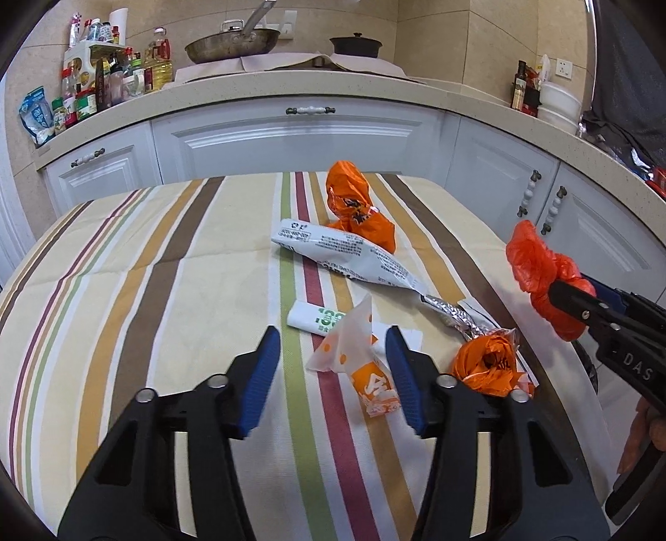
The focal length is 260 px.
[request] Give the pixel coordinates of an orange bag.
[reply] (354, 199)
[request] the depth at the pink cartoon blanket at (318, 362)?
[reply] I can't see the pink cartoon blanket here.
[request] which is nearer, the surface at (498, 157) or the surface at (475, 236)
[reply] The surface at (475, 236).
